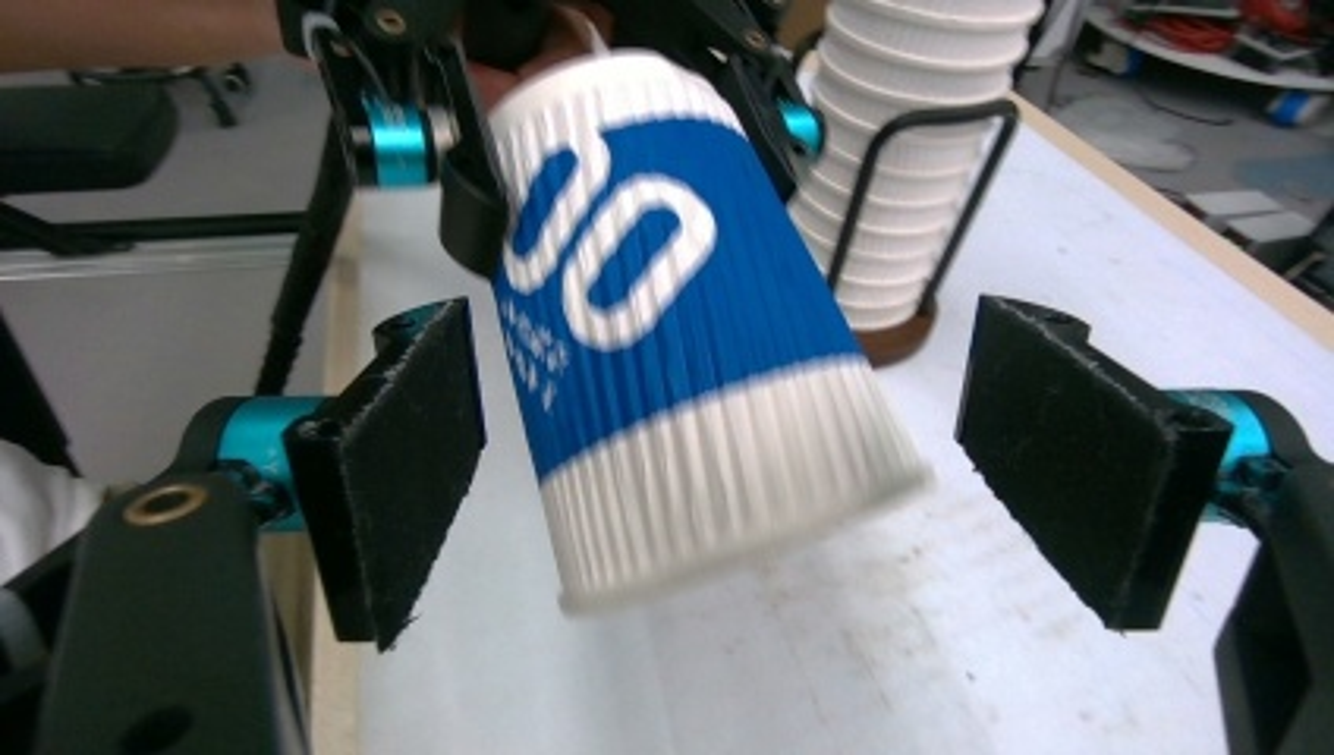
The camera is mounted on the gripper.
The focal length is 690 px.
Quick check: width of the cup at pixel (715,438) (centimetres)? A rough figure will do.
roughly 5 centimetres
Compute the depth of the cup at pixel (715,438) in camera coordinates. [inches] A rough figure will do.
roughly 4 inches
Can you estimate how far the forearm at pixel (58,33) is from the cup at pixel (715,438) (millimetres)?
roughly 283 millimetres
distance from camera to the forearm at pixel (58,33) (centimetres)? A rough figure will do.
roughly 23 centimetres
